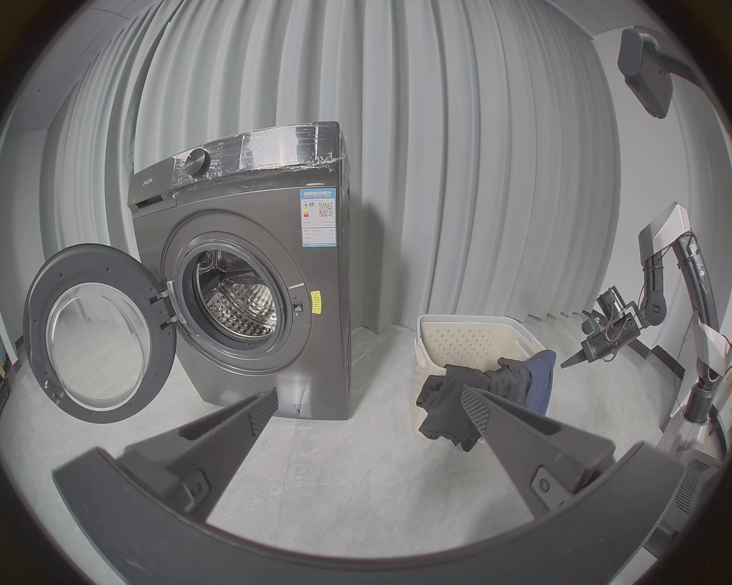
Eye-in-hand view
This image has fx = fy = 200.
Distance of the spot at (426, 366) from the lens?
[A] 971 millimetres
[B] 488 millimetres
[B]
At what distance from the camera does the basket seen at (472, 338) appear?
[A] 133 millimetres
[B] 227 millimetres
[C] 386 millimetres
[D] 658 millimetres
[D]
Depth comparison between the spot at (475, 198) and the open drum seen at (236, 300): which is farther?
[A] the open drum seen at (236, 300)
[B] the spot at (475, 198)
[B]
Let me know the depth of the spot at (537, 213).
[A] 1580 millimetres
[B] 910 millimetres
[B]
